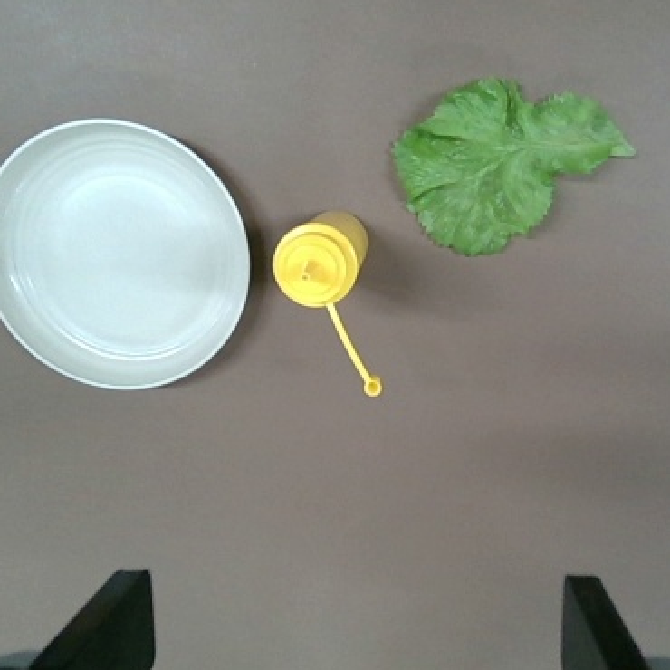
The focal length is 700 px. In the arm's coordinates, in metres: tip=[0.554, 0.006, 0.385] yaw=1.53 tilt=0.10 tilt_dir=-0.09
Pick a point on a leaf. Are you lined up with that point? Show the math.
Leaf: at (480, 165)
Spot straight below the gripper: (393, 305)
Gap right in the image: about 0.065 m
Gap up in the image: about 0.104 m
Image right, in the arm's axes = (cos(yaw), sin(yaw)) = (cos(1.53), sin(1.53)) = (0.041, 0.999)
Image up, in the arm's axes = (-sin(yaw), cos(yaw)) = (-0.999, 0.041)
Move = gap right * image right + gap up * image up = 0.065 * (0.041, 0.999) + 0.104 * (-0.999, 0.041) = (-0.101, 0.069) m
New position = tip + move = (0.554, 0.006) + (-0.101, 0.069) = (0.453, 0.075) m
Length of the move = sqrt((-0.101)^2 + 0.069^2) = 0.122 m
Lined up (within 0.02 m)? 0.122 >= 0.02, so no
